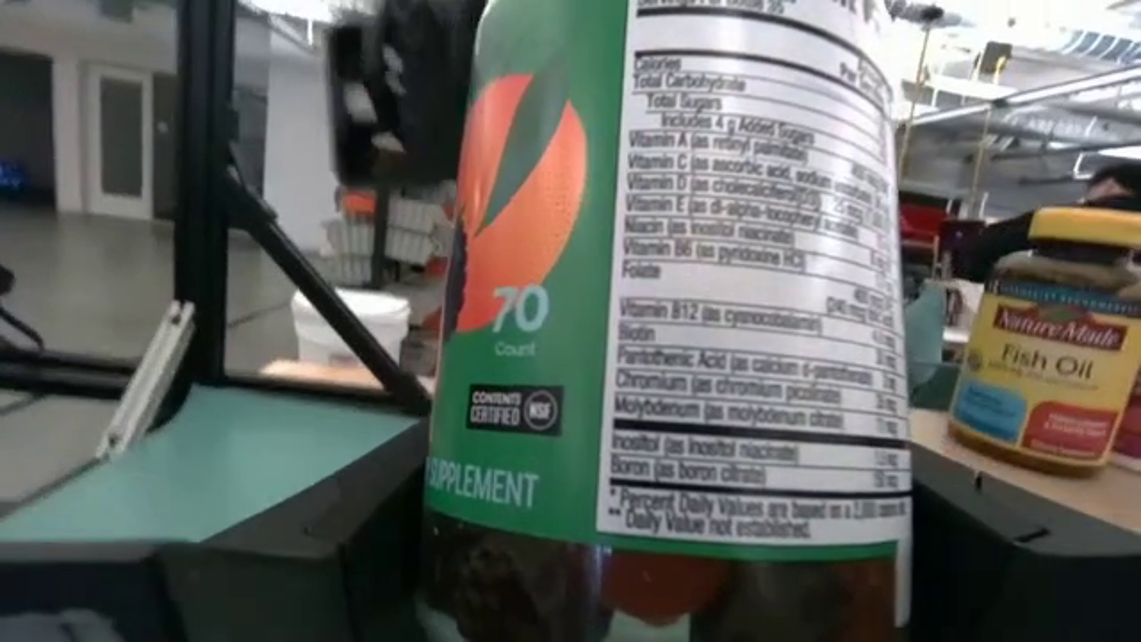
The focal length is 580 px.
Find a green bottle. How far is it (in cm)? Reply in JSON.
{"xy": [667, 500], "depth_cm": 5.8}
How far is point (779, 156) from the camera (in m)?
0.066
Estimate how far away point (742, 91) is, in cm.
6.6
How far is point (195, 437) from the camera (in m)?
0.489
